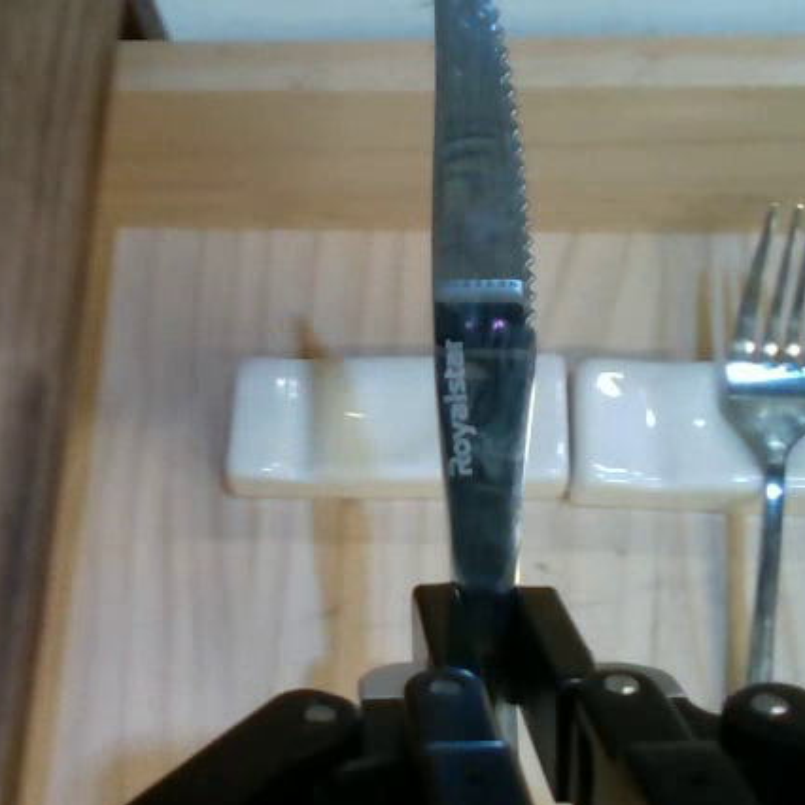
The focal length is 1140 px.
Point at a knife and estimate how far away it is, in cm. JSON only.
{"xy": [482, 244], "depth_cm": 17.1}
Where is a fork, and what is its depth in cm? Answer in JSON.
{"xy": [771, 386], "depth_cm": 33.4}
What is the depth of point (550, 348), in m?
0.372
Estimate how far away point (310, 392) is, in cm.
36.0
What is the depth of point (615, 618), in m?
0.350
